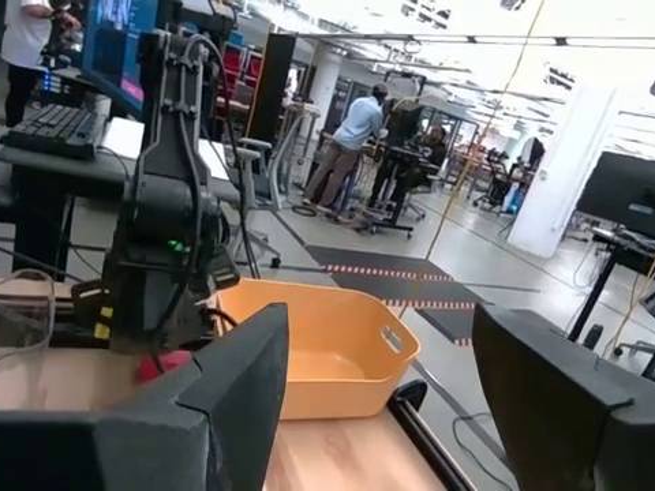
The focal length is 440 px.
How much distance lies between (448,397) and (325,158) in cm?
320.1

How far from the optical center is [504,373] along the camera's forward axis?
86 millimetres

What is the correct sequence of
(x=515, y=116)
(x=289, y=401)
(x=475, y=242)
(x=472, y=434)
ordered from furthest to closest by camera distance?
(x=475, y=242) → (x=515, y=116) → (x=472, y=434) → (x=289, y=401)

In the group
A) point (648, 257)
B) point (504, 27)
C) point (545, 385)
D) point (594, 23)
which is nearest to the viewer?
point (545, 385)

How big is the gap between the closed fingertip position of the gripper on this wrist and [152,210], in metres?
0.308

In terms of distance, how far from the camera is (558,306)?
4.408 m

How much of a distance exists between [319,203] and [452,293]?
1.892 m

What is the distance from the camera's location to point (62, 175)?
2.741 feet

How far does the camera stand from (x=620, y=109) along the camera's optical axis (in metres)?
4.484

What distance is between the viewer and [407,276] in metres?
4.138

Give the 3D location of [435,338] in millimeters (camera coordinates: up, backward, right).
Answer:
(-655, -3082, 763)

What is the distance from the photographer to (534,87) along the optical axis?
202.93 inches

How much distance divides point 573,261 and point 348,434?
5488mm

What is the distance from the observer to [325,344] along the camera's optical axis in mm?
742

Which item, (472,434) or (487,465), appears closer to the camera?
(487,465)

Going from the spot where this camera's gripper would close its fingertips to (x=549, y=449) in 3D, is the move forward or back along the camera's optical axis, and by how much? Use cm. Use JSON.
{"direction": "back", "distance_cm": 3.7}

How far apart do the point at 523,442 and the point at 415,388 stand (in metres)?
0.643

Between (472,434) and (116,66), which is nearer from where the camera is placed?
(116,66)

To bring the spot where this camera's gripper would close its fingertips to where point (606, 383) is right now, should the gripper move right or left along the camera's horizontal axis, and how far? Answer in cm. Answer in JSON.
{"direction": "right", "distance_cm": 2.8}

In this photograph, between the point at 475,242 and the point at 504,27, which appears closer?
the point at 504,27

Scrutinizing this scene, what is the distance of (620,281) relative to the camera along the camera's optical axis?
3.467 meters

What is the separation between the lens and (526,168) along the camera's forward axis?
547.1 cm

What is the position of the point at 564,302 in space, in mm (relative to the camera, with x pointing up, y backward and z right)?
(-601, -4615, 2517)

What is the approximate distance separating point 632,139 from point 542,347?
5.462 m

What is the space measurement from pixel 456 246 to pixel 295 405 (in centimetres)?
523.1

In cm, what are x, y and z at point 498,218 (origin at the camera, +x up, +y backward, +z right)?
(35.3, -580.0, 227.1)

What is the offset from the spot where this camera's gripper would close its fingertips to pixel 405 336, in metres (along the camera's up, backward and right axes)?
(-0.116, -0.548, 0.104)
